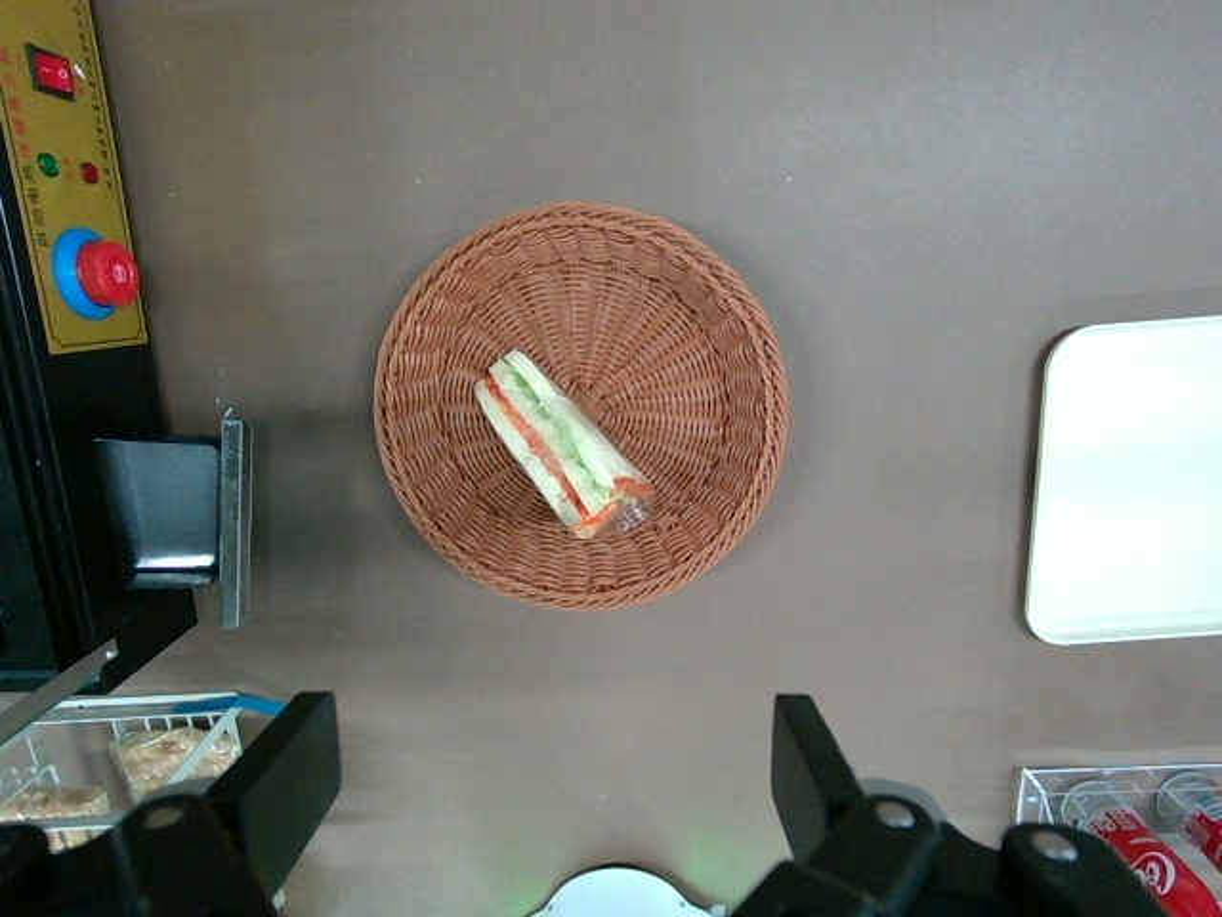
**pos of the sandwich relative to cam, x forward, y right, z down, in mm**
(473, -19, 9)

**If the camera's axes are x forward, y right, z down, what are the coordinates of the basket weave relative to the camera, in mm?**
(539, -2, -125)

